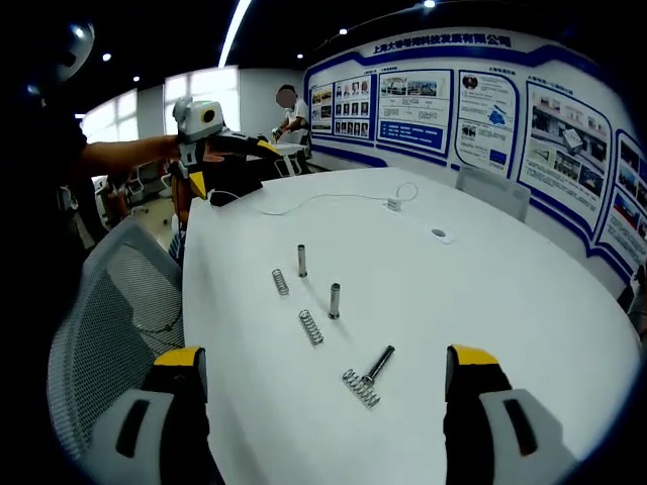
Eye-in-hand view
In this image, the depth of pixel (400, 81) is roughly 1.94 meters.
Pixel (437, 296) lies at roughly 0.32 meters from the camera.
distance from pixel (437, 296) to pixel (382, 86) is roughly 3.05 meters
The camera is separated from pixel (342, 144) by 3.48 meters.
